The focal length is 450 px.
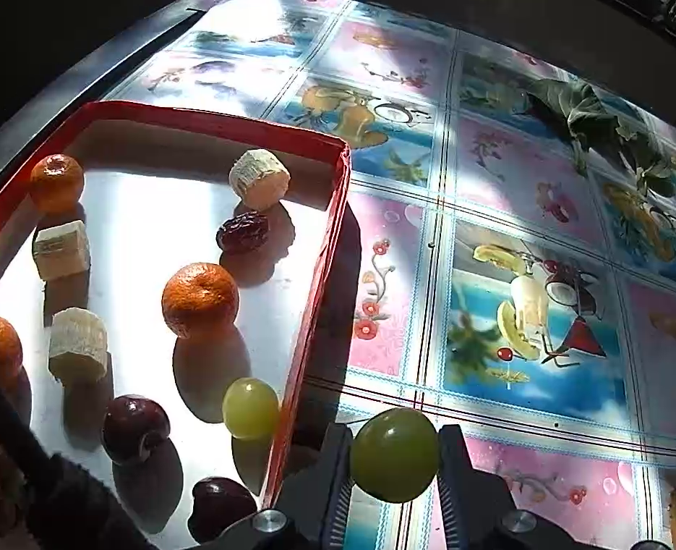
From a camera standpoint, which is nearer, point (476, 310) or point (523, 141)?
point (476, 310)

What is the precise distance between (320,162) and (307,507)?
0.764 ft

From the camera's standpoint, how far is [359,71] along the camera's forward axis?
0.408m

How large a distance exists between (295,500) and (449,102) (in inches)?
15.65

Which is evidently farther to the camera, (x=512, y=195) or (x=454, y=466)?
(x=512, y=195)

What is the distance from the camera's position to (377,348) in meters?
0.219

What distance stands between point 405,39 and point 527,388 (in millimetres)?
423

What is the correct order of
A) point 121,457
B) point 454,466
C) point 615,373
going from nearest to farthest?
1. point 454,466
2. point 121,457
3. point 615,373

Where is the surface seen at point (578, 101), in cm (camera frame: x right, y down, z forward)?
(28.0, -21.8, 45.4)

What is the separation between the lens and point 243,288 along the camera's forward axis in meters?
0.227

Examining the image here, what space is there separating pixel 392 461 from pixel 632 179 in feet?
1.473

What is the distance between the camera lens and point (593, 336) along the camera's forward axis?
247 mm

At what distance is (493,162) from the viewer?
34.6 centimetres

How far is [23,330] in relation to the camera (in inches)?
7.42

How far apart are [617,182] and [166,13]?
1.796 feet

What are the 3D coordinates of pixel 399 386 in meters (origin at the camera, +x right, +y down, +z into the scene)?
(0.029, 0.053, 0.208)

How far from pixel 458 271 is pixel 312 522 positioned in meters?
0.207

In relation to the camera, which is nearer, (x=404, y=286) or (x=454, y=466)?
(x=454, y=466)

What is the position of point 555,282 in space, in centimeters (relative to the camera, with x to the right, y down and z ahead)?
(14.3, 0.3, 27.0)

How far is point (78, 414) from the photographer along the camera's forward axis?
0.169 m

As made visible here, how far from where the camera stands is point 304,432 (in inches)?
7.34

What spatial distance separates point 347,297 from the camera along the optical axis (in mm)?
236

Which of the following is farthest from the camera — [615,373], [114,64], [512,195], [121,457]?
[114,64]
